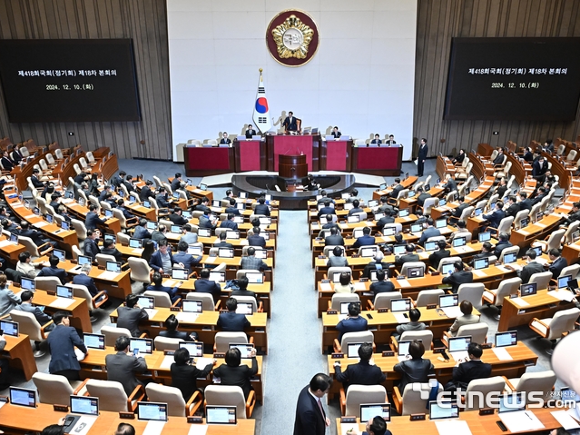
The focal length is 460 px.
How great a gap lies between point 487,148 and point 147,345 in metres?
17.7

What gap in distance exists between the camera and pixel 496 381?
493cm

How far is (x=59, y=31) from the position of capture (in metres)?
18.9

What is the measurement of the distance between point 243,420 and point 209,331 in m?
2.23

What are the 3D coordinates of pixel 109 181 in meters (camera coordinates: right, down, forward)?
(-7.00, -1.41, 17.85)

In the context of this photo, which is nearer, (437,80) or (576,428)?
(576,428)

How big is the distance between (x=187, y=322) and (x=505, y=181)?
12.2 metres

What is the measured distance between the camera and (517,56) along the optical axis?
61.6 ft

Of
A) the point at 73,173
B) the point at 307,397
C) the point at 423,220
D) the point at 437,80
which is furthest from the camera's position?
the point at 437,80

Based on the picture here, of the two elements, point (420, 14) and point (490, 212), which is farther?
point (420, 14)

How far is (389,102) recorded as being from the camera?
63.5 feet

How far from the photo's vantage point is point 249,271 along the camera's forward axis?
8240 millimetres

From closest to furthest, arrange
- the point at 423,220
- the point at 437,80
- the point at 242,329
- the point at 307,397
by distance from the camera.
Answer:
the point at 307,397 → the point at 242,329 → the point at 423,220 → the point at 437,80

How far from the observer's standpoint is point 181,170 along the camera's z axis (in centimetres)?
1966

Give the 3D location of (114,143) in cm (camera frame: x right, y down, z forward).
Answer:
(-783, -329, 2059)

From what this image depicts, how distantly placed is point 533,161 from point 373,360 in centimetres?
1400

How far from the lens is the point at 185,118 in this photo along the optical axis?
19578mm

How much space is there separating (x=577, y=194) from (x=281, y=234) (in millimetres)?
8439

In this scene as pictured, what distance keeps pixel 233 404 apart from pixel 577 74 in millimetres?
20415

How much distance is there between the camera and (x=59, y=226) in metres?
11.1

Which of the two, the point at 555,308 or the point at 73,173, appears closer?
the point at 555,308

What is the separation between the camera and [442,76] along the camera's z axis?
775 inches

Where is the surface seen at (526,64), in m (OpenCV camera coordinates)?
(9.77, -6.29, 18.85)
